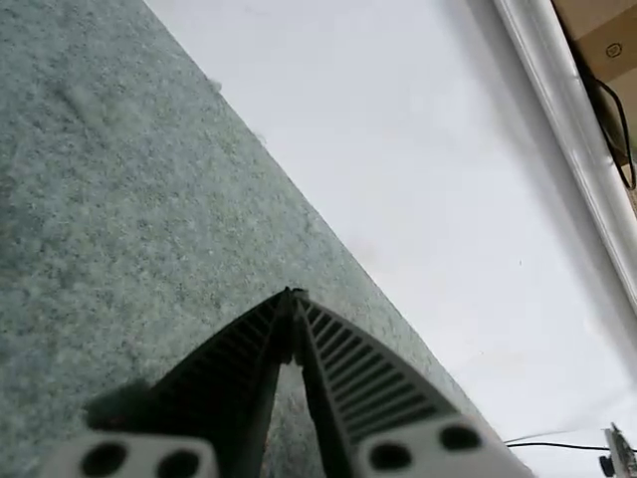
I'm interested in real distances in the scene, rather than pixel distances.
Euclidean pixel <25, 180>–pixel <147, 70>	15.8 cm.
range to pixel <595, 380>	58.5 cm.
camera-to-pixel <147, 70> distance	32.7 cm.
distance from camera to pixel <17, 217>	19.0 cm.
